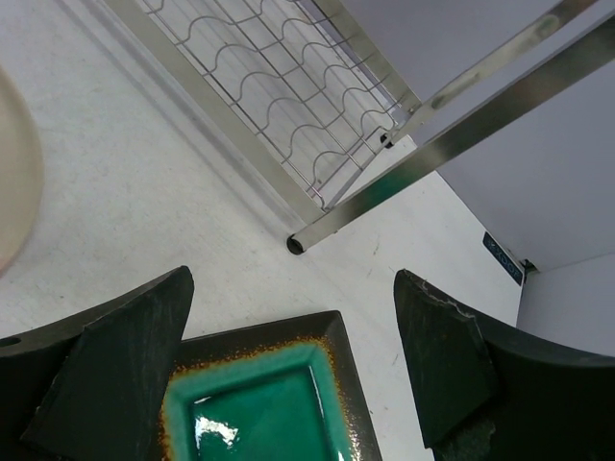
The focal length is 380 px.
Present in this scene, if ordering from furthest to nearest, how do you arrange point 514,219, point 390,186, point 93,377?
point 514,219, point 390,186, point 93,377

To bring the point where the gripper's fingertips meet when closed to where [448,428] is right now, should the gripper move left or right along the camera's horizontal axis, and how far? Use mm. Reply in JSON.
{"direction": "right", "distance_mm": 42}

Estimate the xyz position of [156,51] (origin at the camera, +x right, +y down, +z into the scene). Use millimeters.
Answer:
(-136, -166, 334)

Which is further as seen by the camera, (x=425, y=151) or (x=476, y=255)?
(x=476, y=255)

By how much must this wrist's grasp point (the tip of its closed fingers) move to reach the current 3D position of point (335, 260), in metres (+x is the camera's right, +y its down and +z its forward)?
(0.039, 0.012, 0.289)

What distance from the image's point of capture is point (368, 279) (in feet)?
1.494

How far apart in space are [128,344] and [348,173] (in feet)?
1.418

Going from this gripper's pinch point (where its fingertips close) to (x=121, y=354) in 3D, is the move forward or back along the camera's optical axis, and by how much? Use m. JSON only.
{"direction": "back", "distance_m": 0.056}

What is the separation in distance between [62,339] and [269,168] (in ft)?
0.930

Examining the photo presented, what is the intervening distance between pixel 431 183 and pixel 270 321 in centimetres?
37.8

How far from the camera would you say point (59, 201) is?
0.986 ft

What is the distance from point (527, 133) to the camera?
1.814 feet

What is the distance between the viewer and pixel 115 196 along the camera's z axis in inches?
12.87

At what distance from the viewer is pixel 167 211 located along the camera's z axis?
34.8 centimetres

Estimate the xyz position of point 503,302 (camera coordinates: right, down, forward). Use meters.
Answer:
(0.313, 0.105, 0.599)

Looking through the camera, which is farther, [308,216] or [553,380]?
[308,216]

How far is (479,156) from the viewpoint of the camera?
61.1cm

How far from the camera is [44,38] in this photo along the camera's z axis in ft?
1.121

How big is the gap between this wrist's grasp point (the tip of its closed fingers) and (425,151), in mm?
166

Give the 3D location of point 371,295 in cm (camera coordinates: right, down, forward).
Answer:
(7.6, 7.0, 44.9)

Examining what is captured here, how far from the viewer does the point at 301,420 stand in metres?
0.334

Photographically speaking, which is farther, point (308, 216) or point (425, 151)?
point (308, 216)

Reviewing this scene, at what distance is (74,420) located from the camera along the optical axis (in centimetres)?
7.5

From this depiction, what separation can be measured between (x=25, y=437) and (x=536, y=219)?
2.367 ft

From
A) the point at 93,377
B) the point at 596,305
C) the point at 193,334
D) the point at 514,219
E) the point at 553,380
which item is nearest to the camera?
the point at 553,380

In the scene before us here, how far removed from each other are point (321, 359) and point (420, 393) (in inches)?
10.04

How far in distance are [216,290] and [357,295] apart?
0.169 m
